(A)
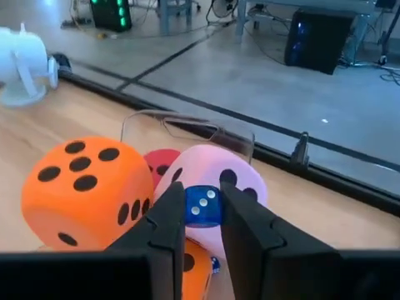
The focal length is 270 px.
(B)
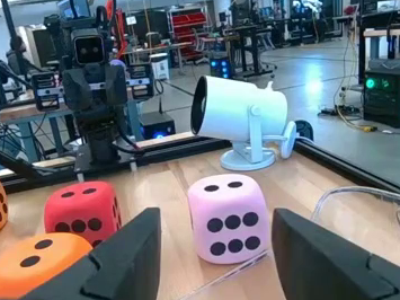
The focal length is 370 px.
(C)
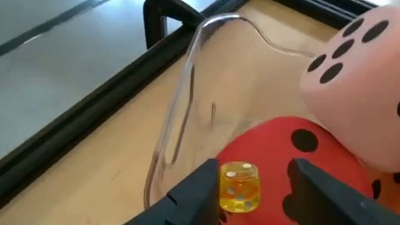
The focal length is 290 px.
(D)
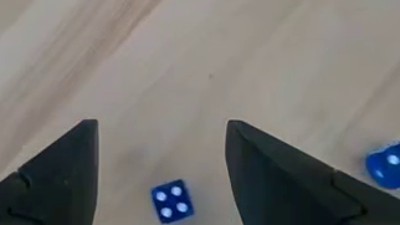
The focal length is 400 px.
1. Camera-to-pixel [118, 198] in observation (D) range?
0.5 feet
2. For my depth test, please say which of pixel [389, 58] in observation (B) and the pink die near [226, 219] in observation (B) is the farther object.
pixel [389, 58] in observation (B)
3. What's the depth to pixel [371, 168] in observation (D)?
0.6 feet
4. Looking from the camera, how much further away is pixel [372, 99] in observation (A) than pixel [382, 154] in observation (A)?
1.7 feet
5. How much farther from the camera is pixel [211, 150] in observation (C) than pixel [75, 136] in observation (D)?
0.6 feet
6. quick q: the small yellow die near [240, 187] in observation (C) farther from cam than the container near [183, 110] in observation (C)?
no
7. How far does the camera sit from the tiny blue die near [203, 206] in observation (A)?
0.3 feet
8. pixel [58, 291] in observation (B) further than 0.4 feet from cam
no
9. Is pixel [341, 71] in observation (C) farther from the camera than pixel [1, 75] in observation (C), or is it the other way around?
pixel [1, 75] in observation (C)
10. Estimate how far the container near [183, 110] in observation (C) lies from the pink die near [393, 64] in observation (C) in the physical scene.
0.6 feet
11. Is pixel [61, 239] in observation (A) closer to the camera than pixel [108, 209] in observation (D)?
no
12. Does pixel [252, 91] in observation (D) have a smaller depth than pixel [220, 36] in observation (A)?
yes
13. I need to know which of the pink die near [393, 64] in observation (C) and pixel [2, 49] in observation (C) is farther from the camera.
pixel [2, 49] in observation (C)
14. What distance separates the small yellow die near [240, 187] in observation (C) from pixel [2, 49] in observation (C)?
5.9 feet
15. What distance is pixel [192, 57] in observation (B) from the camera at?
18.8 feet
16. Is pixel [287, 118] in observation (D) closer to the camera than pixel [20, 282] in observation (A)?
no
